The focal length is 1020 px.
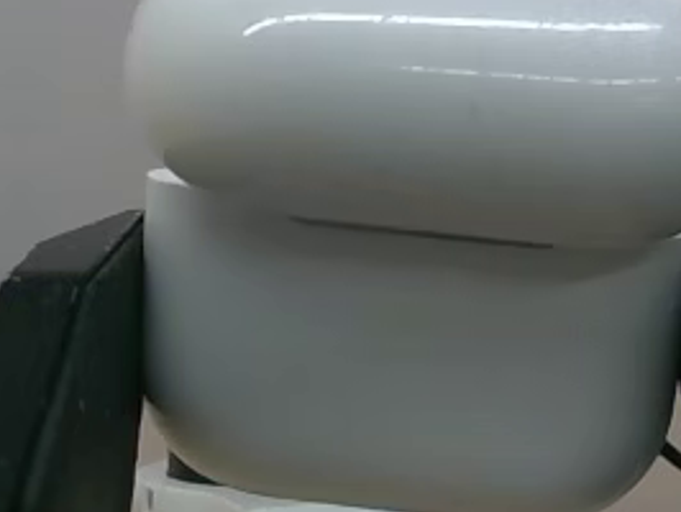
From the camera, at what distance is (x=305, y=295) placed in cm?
8.9

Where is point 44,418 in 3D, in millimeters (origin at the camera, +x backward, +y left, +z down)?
(-66, 19, 11)

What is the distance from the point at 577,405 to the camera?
90 mm

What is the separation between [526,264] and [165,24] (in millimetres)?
36

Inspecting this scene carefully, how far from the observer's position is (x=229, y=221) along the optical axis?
0.09 meters

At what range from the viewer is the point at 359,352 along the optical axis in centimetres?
9.0

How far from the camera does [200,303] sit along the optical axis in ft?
0.30

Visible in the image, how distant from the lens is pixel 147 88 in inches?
3.09

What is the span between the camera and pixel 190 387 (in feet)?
0.30

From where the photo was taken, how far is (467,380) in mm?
90

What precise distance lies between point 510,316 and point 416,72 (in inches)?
0.98

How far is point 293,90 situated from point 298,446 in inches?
1.38

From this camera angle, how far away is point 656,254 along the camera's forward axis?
0.09 metres

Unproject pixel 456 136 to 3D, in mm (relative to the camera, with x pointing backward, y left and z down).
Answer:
(-75, -9, -9)

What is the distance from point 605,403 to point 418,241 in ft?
0.07

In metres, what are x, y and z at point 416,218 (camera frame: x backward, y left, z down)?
(-0.081, -0.006, -0.003)

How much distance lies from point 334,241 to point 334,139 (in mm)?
13
